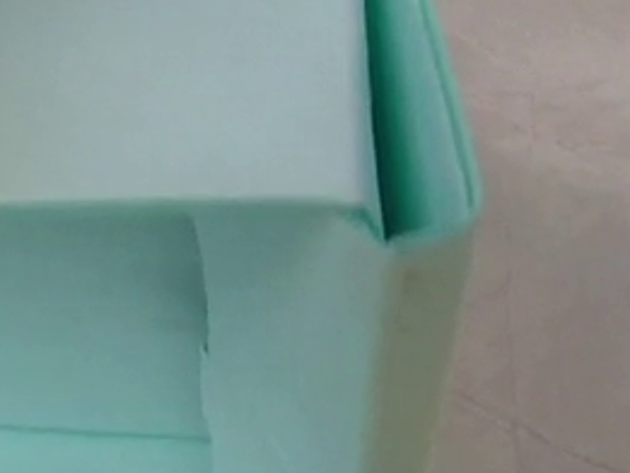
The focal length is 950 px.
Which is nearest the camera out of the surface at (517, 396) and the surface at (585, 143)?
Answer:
the surface at (517, 396)
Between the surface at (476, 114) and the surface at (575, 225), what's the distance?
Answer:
3.7 centimeters
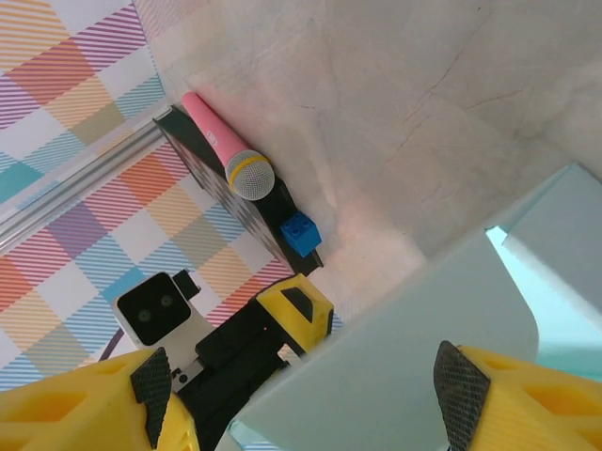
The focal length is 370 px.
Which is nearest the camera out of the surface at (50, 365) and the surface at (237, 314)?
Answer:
the surface at (237, 314)
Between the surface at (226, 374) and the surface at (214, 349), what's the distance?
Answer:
1.9 centimeters
